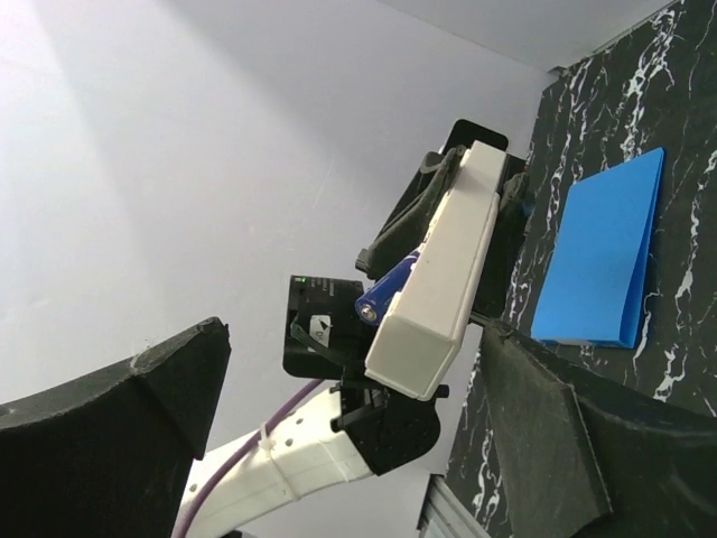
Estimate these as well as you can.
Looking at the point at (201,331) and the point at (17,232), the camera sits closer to the point at (201,331).
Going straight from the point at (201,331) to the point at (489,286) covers 5.7 inches.
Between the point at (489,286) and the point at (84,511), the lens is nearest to the point at (84,511).
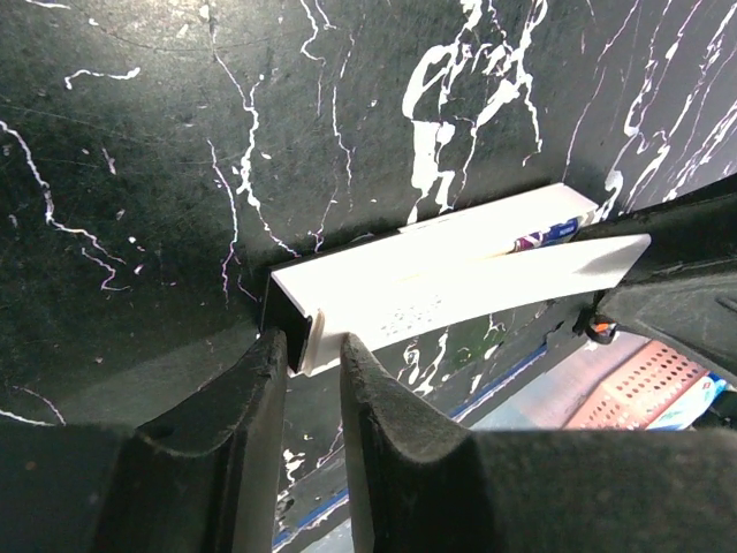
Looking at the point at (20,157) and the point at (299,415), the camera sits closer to the point at (20,157).
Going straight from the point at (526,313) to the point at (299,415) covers 7.1 inches.
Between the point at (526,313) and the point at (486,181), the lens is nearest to the point at (486,181).
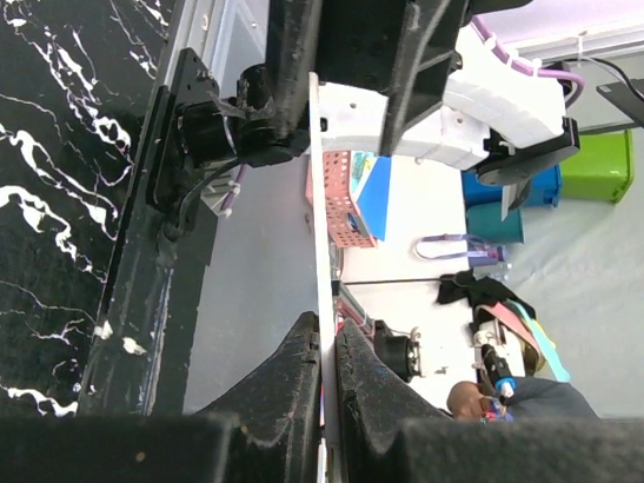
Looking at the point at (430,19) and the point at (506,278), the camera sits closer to the point at (430,19).
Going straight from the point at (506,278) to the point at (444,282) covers 15.8 inches.
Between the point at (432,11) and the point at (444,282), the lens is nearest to the point at (432,11).
